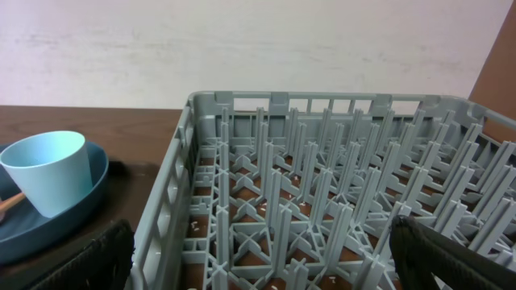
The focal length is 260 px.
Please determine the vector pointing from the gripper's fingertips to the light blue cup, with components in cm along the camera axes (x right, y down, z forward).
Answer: -24.5, -2.9, 21.3
